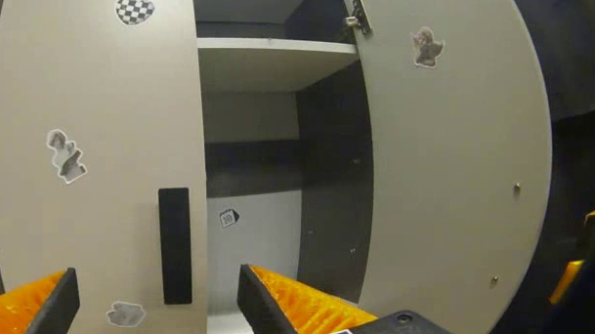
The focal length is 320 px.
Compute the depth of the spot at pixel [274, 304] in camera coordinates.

Roughly 118 mm from the viewpoint.

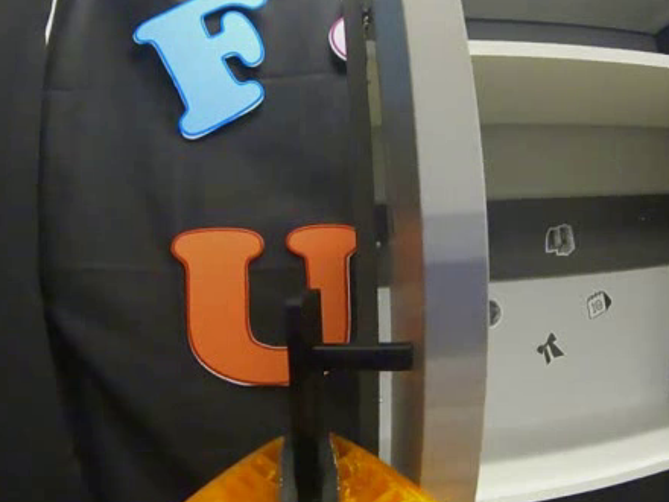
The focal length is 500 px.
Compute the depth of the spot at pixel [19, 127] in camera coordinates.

Roughly 702 mm from the viewpoint.

